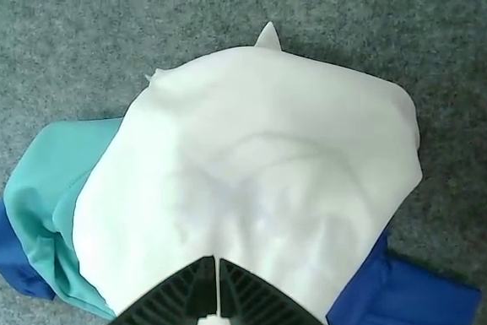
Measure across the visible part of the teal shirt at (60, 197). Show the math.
Real size ≈ 11.5 cm
Edge pixels: (57, 294), (64, 121)
Apparent size = √((64 − 57)² + (294 − 121)²) = 173 px
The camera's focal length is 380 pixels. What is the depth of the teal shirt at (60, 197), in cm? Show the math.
Distance from the camera = focal length × real size ÷ apparent size = 380 × 11.5 ÷ 173 = 25.3 cm
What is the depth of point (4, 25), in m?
0.301
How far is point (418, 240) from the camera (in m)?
0.253
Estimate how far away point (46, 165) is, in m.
0.236
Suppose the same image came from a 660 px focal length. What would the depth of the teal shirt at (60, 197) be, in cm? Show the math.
Distance from the camera = focal length × real size ÷ apparent size = 660 × 11.5 ÷ 173 = 43.9 cm
